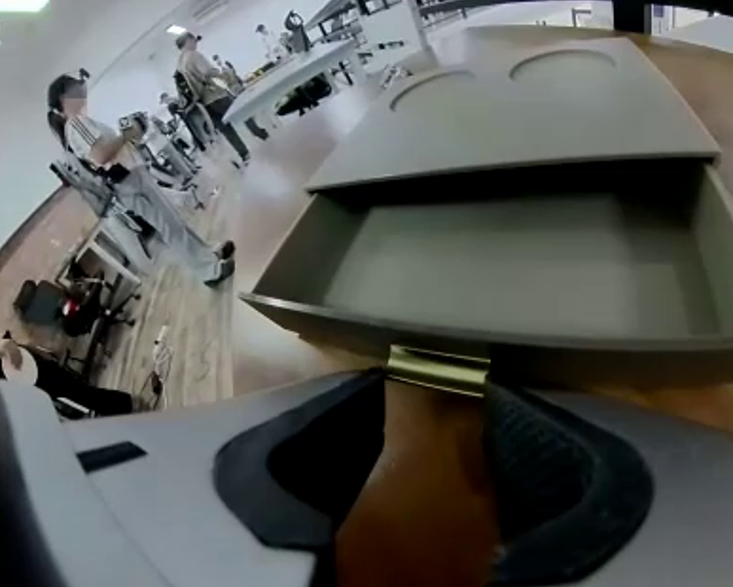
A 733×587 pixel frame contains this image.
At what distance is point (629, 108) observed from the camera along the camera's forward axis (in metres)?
0.09

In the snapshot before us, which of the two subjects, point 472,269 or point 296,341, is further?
point 296,341

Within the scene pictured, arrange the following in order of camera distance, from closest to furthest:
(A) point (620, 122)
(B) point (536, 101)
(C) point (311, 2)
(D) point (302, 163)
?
(A) point (620, 122) → (B) point (536, 101) → (D) point (302, 163) → (C) point (311, 2)

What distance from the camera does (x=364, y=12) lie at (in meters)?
1.06

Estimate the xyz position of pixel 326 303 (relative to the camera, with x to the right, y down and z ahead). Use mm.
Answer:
(-22, 6, 161)

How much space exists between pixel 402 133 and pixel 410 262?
0.10 meters

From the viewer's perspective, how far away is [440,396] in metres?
0.14

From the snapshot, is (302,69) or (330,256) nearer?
(330,256)

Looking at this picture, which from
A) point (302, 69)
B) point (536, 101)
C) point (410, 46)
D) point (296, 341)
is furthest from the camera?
point (302, 69)

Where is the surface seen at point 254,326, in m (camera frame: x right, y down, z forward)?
(-0.088, 0.027, 0.231)

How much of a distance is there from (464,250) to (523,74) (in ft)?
0.52

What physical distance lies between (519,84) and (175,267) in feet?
10.43

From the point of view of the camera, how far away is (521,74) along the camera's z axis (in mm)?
152

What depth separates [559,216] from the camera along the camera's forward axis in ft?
0.39

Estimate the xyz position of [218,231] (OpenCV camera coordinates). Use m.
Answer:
(-1.371, -0.514, 2.542)

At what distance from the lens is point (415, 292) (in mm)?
138

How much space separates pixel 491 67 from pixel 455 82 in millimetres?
37

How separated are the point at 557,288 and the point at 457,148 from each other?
93 mm

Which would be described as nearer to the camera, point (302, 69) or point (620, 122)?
point (620, 122)

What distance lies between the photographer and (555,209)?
128 millimetres

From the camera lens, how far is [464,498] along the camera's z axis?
0.352ft

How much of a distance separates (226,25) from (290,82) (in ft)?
14.07

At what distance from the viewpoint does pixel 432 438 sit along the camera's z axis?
12.8 cm
